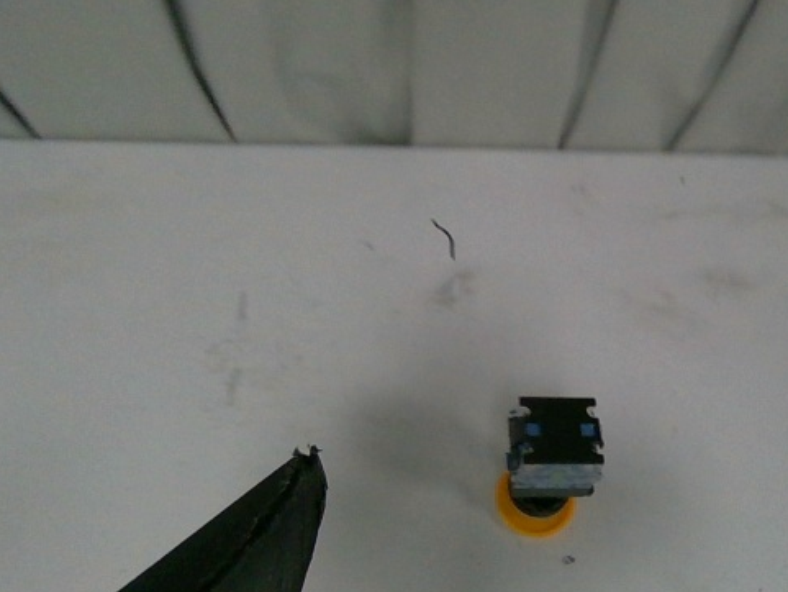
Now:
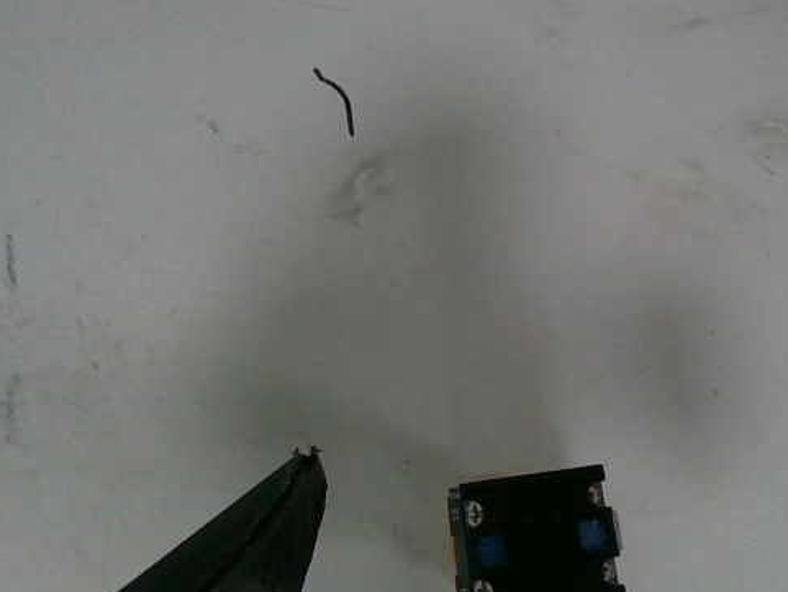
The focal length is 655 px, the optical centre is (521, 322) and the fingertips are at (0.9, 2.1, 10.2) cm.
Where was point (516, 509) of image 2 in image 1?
[547, 411]
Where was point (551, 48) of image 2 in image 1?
[579, 222]
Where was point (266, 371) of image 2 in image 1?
[387, 383]
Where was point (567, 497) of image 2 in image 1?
[574, 410]
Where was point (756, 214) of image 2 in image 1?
[706, 327]
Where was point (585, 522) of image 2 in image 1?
[584, 424]
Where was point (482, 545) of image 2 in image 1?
[528, 426]
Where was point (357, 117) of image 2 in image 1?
[457, 248]
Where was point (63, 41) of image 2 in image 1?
[288, 193]
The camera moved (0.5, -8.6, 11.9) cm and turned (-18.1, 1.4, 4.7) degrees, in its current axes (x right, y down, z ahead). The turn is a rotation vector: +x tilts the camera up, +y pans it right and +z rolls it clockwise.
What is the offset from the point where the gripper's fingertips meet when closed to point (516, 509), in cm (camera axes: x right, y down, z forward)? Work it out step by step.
Match in image 1: (547, 411)
Lens distortion: small
Corrected for the turn = (547, 411) rotated by (18.1, -1.4, -4.7) degrees = (530, 201)
Disparity in y = 201 - 509 = -308 px
Pixels from centre = 201 - 322 = -121 px
Depth = (focal length * move down - pixels from centre * move ahead) / disparity = (655 * (-8.6) - (-121) * 11.9) / (-308) = (-5633 - (-1439.9)) / (-308) = -4193.1 / (-308) = 13.6 cm
Right of the camera = (x - centre x) * depth / focal length = (516 - 521) * 13.6 / 655 = -0.1 cm
Down from the camera = (y - centre y) * depth / focal length = (509 - 322) * 13.6 / 655 = 3.9 cm
From the fingertips = (right, down, depth) - fingertips = (-0.1, 3.9, 13.6) - (0.9, 2.1, 10.2) = (-1.0, 1.8, 3.4) cm
Would closing now pinch that exact spot? no
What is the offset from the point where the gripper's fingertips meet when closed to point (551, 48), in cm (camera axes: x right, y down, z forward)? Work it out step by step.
Match in image 1: (579, 222)
Lens distortion: small
Corrected for the turn = (579, 222) rotated by (18.1, -1.4, -4.7) degrees = (550, -12)
Disparity in y = -12 - 48 = -60 px
Pixels from centre = -12 - 322 = -334 px
Depth = (focal length * move down - pixels from centre * move ahead) / disparity = (655 * (-8.6) - (-334) * 11.9) / (-60) = (-5633 - (-3974.6)) / (-60) = -1658.4 / (-60) = 27.6 cm
Right of the camera = (x - centre x) * depth / focal length = (551 - 521) * 27.6 / 655 = 1.3 cm
Down from the camera = (y - centre y) * depth / focal length = (48 - 322) * 27.6 / 655 = -11.5 cm
From the fingertips = (right, down, depth) - fingertips = (1.3, -11.5, 27.6) - (0.9, 2.1, 10.2) = (0.4, -13.6, 17.4) cm
Would closing now pinch that exact spot? no
